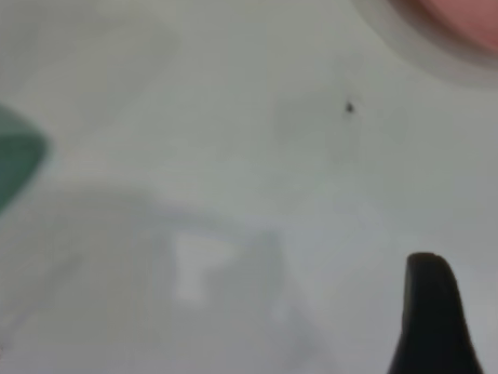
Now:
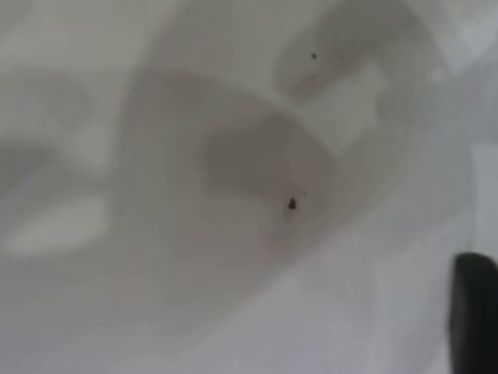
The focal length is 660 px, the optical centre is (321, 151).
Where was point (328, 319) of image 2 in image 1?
[395, 205]
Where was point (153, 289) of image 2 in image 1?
[246, 185]
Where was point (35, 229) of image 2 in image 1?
[150, 143]
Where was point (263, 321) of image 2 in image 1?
[338, 208]
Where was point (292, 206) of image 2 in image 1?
[350, 109]
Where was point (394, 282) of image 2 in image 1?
[451, 172]
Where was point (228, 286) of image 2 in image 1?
[306, 181]
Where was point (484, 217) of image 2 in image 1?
out of view
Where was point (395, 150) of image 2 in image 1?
[438, 58]
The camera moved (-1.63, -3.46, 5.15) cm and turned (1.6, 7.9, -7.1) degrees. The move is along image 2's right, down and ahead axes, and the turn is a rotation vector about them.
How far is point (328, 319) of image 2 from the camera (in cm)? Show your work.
Match in image 1: (395, 205)
Lens distortion: small
Corrected for the turn = (395, 205) rotated by (-1.6, -7.9, 7.1) degrees = (296, 226)
Shift in y = 226 - 319 = -93 px
Pixels from centre = 226 - 151 = 75 px
Depth = (focal length * move down - pixels from centre * move ahead) / shift = (660 * (-3.46) - 75 * 5.15) / (-93) = (-2283.6 - 386.25) / (-93) = -2669.85 / (-93) = 28.7 cm
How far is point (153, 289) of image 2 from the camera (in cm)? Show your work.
Match in image 1: (246, 185)
Lens distortion: small
Corrected for the turn = (246, 185) rotated by (-1.6, -7.9, 7.1) degrees = (147, 189)
Shift in y = 189 - 289 = -100 px
Pixels from centre = 189 - 151 = 38 px
Depth = (focal length * move down - pixels from centre * move ahead) / shift = (660 * (-3.46) - 38 * 5.15) / (-100) = (-2283.6 - 195.7) / (-100) = -2479.3 / (-100) = 24.8 cm
